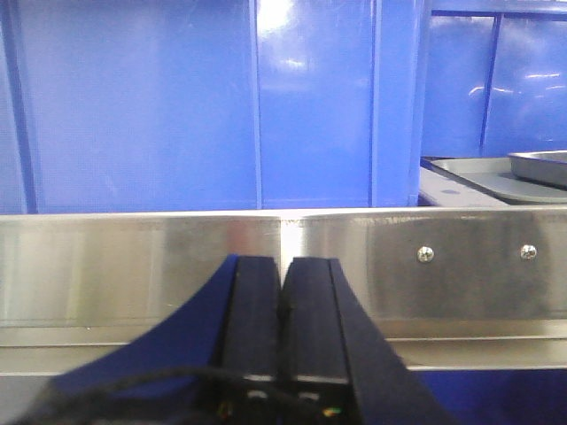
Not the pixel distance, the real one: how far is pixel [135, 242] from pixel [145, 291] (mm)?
29 millimeters.
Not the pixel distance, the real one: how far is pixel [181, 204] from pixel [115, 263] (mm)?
50 millimeters.
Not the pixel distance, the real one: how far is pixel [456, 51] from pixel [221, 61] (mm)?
368 millimeters.
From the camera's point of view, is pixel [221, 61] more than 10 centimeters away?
Yes.
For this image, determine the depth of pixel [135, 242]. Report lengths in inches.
9.9 inches.
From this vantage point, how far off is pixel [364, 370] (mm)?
73 millimeters.
